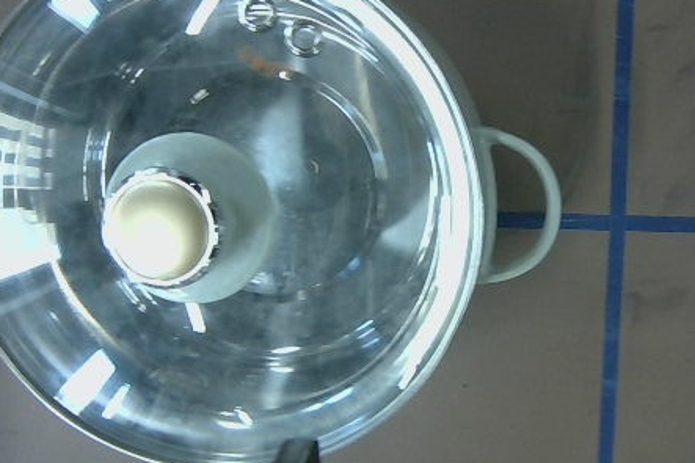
The width across the lid works out to 10 inches.
